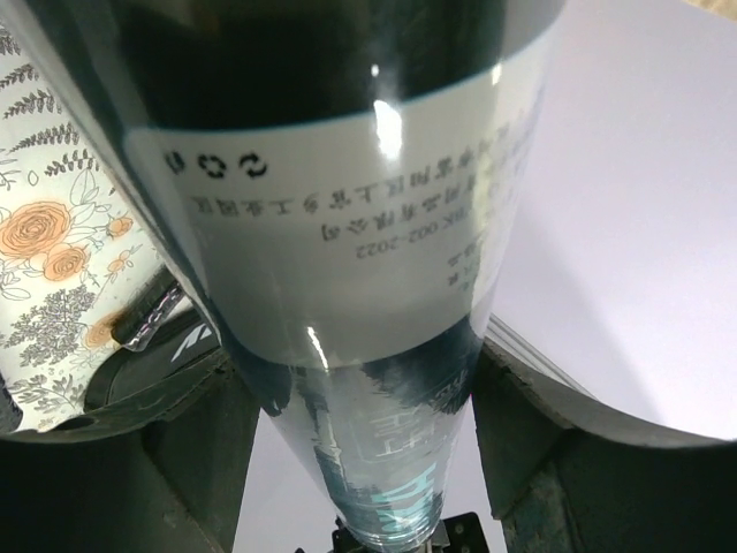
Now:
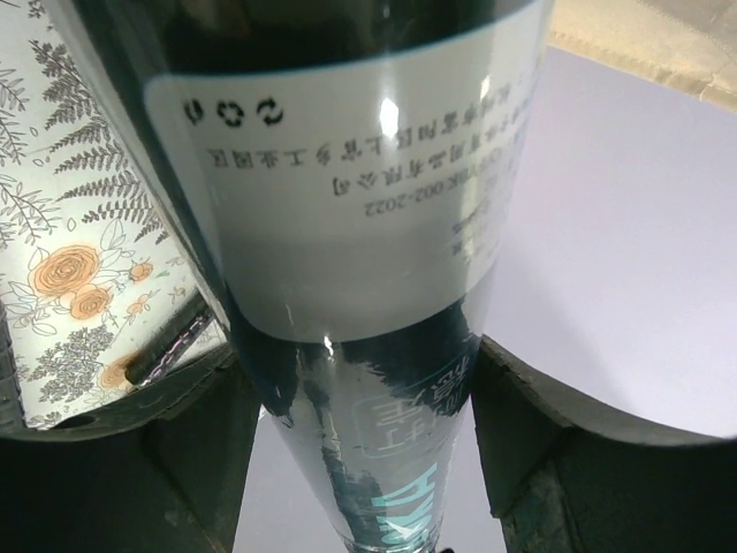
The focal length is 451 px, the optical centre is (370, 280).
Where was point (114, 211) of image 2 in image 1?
[83, 161]
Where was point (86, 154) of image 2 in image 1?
[42, 94]
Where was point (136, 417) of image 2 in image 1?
on the gripper
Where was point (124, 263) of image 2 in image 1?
[100, 218]
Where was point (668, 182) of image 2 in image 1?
[681, 120]
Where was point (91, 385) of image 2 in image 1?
[76, 346]
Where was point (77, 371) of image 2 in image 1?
[59, 333]
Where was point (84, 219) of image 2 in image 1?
[48, 171]
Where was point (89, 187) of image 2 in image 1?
[49, 133]
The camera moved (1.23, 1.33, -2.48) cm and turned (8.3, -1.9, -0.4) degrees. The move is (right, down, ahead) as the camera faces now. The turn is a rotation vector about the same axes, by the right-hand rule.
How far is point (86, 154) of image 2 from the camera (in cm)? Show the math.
Match in image 1: (42, 94)
Lens distortion: small
Without the rotation = (42, 94) rotated by (-8.3, 1.9, 0.4) degrees = (80, 168)
Parallax in y = 168 - 154 = 14 px
Pixels from centre = 168 - 280 = -112 px
Depth = (focal length * move down - pixels from centre * move ahead) / parallax = (451 * 1.33 - (-112) * (-2.48)) / 14 = (599.83 - 277.76) / 14 = 322.07 / 14 = 23.0 cm
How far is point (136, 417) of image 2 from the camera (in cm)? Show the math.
Match in image 1: it moves with the camera, so can't triangulate
Estimated depth ≈ 7.4 cm
